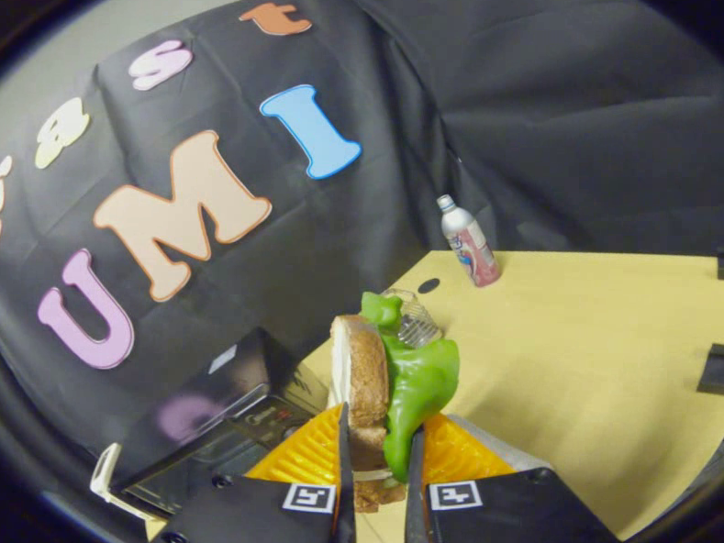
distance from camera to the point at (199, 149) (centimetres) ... 58.0
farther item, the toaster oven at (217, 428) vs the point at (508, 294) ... point at (508, 294)
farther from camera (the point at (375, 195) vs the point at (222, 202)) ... point at (375, 195)
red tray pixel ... Not in the image
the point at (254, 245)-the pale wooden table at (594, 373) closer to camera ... pale wooden table at (594, 373)
